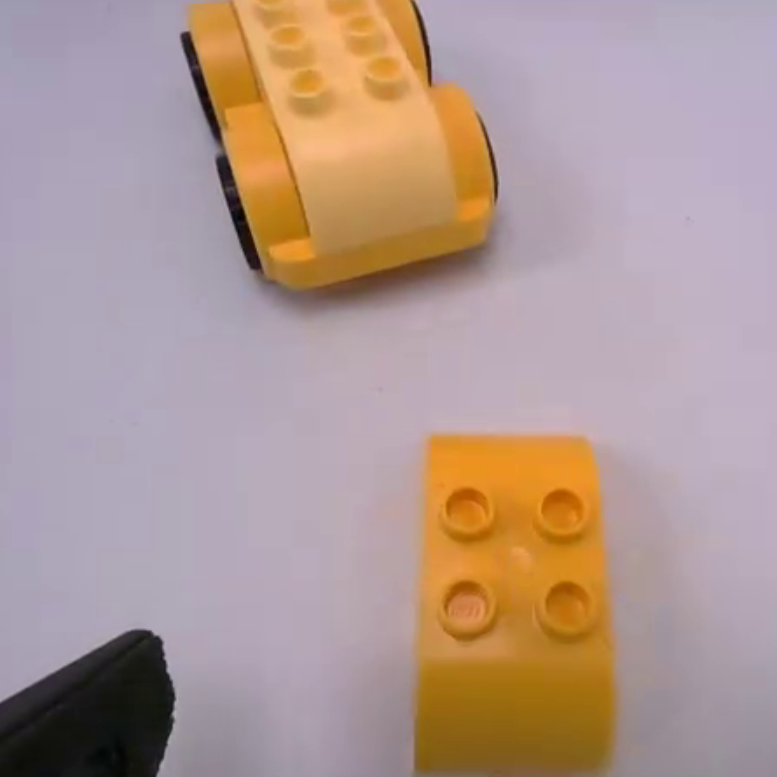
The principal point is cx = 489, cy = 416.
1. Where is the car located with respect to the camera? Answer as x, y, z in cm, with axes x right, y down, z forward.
[-2.8, -5.8, 13.9]
